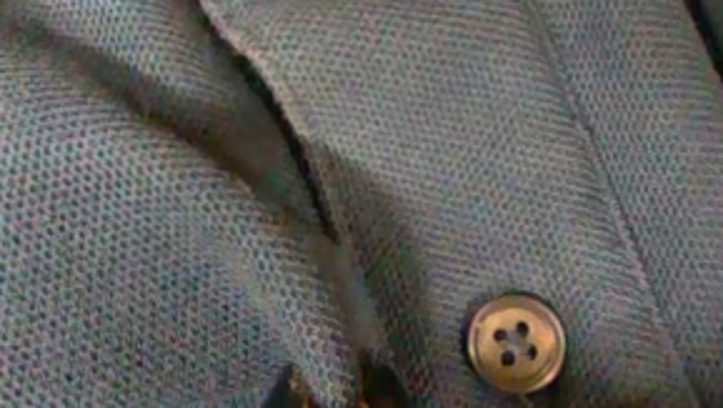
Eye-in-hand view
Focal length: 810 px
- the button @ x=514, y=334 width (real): 0.013 metres.
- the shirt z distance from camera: 0.096 metres.
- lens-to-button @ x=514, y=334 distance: 0.105 metres.
